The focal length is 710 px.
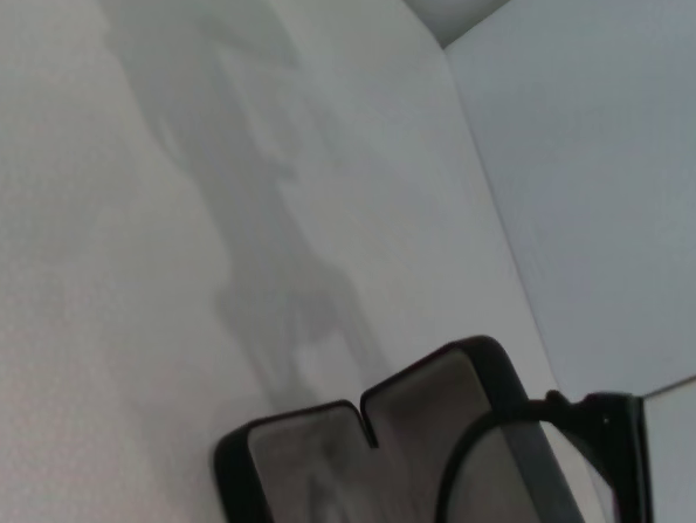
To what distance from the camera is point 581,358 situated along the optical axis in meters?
0.498

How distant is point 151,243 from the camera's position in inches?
9.02

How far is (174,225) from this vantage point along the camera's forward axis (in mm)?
243

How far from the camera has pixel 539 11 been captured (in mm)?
613

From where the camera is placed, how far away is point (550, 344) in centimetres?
51.6

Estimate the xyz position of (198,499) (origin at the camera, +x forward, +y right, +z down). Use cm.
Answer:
(19.9, -4.2, 6.6)

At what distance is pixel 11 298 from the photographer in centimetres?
17.8

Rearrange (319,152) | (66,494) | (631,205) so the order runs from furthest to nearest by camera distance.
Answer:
(631,205) → (319,152) → (66,494)

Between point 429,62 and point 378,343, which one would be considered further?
point 429,62

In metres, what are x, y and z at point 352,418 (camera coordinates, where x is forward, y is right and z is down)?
(0.250, 0.002, 0.055)

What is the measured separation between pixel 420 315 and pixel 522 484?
181 mm

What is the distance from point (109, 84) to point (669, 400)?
383mm

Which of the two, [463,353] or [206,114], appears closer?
[463,353]

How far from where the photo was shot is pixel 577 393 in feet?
1.619

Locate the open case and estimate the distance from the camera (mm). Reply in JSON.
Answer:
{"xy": [321, 449], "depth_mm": 230}

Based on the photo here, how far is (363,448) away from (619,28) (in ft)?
1.475

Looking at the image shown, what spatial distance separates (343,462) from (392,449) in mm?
22

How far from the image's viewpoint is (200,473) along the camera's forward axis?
204 mm
